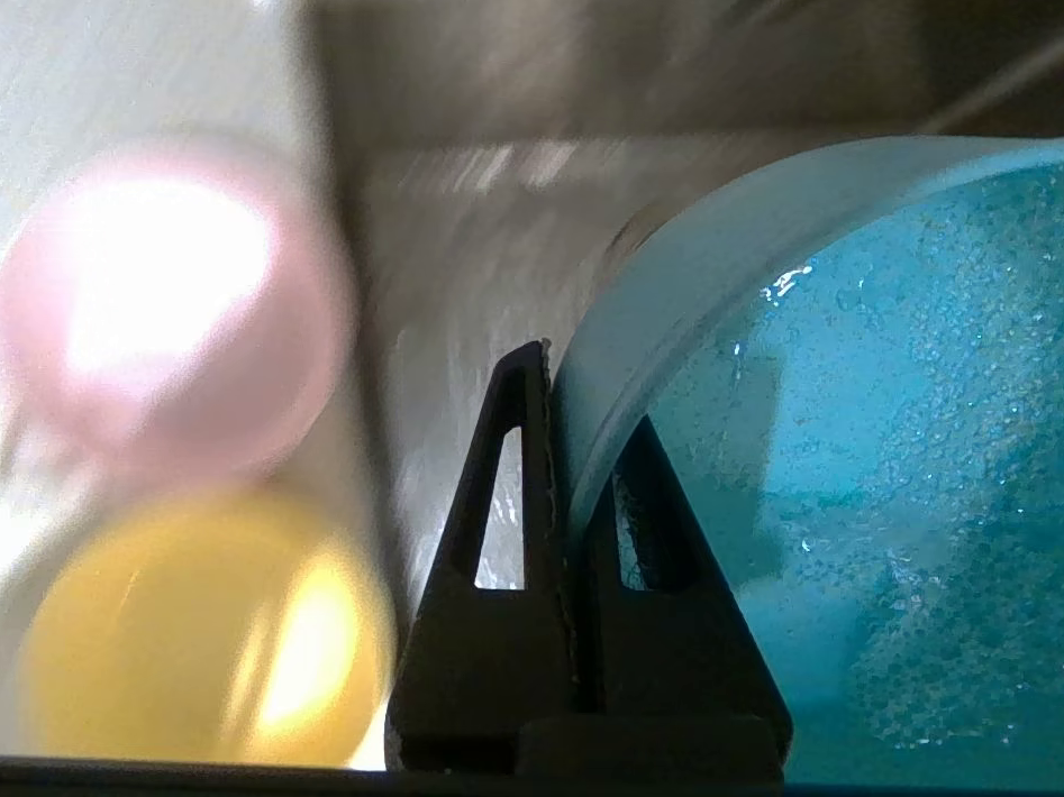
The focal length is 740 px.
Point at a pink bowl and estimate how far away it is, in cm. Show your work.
Location: (176, 301)
Endpoints: (172, 145), (172, 486)
Apparent size = 486 − 145 = 341 px
Physical size ≈ 15.4 cm
Depth = focal length × physical size ÷ apparent size = 740 × 15.4 ÷ 341 = 33.4 cm
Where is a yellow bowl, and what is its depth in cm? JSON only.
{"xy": [211, 641], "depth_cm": 30.5}
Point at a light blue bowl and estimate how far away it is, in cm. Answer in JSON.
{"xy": [890, 335], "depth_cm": 14.8}
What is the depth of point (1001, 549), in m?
0.157
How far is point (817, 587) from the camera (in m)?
0.167
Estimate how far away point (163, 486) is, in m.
0.305
